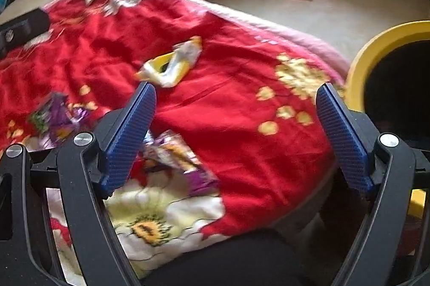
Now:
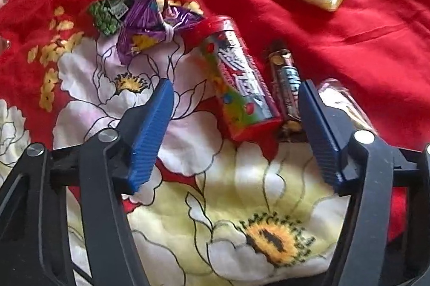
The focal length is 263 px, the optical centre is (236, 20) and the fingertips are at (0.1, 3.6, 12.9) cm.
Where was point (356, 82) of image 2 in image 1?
[184, 129]
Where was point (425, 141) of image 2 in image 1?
[246, 157]
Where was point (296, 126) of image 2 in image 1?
[152, 163]
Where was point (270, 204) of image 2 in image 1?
[143, 210]
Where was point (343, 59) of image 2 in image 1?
[176, 117]
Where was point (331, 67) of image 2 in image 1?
[167, 124]
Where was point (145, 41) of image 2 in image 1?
[64, 132]
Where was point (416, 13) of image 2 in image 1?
[239, 67]
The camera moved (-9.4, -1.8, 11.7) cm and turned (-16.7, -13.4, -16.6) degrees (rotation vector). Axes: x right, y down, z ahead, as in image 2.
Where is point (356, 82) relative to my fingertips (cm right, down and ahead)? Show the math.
Match in image 1: (184, 129)
Lens distortion: too large to triangulate
Depth ≈ 16.3 cm
Right of the camera ≈ 8.3 cm
Down from the camera ≈ 4.3 cm
From the fingertips = (right, down, depth) - fingertips = (8.3, 4.3, 16.3) - (0.1, 3.6, 12.9) = (8.2, 0.7, 3.4) cm
Between the fingers? no
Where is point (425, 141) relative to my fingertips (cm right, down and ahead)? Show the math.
Match in image 1: (246, 157)
Lens distortion: too large to triangulate
Depth ≈ 13.3 cm
Right of the camera ≈ 13.4 cm
Down from the camera ≈ 8.5 cm
From the fingertips = (right, down, depth) - fingertips = (13.4, 8.5, 13.3) - (0.1, 3.6, 12.9) = (13.3, 4.9, 0.4) cm
Between the fingers? no
